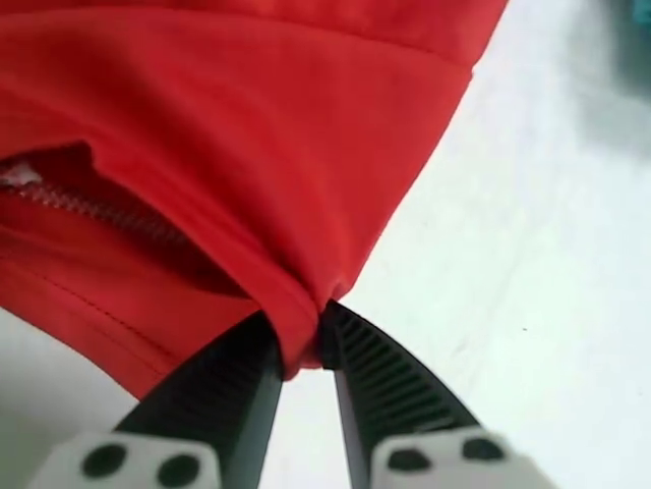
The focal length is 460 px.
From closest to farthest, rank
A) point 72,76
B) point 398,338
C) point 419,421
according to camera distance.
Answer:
point 419,421 < point 72,76 < point 398,338

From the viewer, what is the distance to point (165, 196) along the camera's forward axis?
0.425 ft

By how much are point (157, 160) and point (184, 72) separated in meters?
0.025

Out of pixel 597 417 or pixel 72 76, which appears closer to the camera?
pixel 72 76

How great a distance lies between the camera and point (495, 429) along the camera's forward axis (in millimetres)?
167

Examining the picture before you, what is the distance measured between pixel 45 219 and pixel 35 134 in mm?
23

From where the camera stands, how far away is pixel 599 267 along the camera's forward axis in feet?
0.523

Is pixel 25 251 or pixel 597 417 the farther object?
pixel 597 417

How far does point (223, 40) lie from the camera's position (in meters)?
0.127

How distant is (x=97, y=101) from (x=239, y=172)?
43 mm

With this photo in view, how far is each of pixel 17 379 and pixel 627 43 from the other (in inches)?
8.76

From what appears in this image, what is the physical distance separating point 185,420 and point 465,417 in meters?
0.052

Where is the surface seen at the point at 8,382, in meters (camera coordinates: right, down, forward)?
(-0.105, 0.044, 0.147)

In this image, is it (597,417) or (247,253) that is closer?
(247,253)

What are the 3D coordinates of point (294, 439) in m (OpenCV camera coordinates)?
(-0.014, 0.068, 0.160)

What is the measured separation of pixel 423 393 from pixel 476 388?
8.1cm

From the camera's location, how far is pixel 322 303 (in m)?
0.138

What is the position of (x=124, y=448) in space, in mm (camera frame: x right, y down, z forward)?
(-33, 32, 73)

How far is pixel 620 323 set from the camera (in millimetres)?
164

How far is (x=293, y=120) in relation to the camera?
135 mm

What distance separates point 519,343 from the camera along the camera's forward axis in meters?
0.162

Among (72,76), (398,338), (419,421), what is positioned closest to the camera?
(419,421)

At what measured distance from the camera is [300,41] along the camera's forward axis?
5.16 inches
